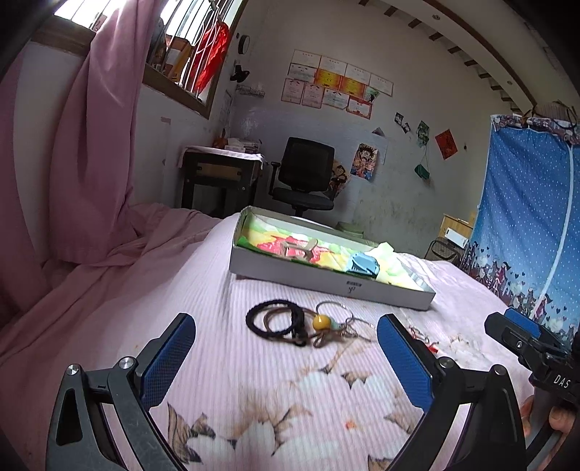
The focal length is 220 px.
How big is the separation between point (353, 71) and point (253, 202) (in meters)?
1.866

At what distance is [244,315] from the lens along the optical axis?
0.214m

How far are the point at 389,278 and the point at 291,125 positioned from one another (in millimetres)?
2041

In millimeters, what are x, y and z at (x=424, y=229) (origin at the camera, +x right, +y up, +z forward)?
(1794, 305, 2498)

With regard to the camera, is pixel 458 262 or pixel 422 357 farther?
pixel 458 262

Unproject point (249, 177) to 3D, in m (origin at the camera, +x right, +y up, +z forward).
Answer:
(-0.181, 0.376, 1.063)

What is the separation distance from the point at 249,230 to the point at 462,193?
325.0cm

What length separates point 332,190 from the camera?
7.425ft

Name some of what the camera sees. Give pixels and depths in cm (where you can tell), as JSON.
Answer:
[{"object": "shallow white box", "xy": [326, 283], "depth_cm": 28.7}, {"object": "blue wardrobe cover", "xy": [525, 217]}, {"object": "blue watch", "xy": [362, 266]}, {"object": "cord", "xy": [320, 321]}]

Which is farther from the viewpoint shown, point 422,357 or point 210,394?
point 210,394

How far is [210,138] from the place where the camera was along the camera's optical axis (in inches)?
54.68

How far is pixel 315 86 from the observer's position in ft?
5.979

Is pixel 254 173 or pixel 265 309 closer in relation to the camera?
pixel 265 309

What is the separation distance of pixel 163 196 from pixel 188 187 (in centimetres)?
17.5

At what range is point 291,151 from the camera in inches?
74.05

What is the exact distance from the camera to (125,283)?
38.8 cm

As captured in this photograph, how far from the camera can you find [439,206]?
7.813 ft

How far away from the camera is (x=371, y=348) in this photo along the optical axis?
0.196 metres
